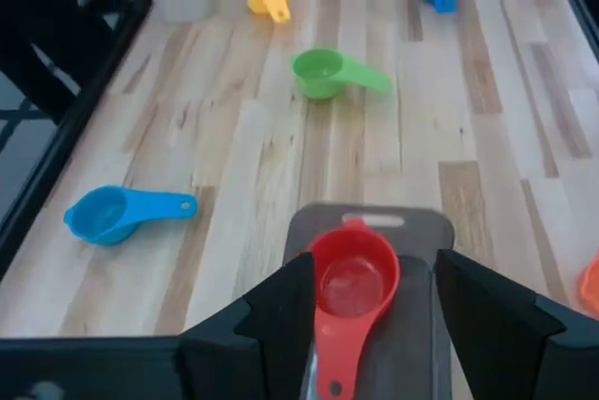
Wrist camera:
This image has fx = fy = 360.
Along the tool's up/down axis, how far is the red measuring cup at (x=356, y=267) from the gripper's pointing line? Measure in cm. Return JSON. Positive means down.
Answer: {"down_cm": 12.4}
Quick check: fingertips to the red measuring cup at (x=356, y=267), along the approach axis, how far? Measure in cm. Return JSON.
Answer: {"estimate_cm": 21.6}
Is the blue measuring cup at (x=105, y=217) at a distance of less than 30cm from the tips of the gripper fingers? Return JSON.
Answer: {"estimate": false}
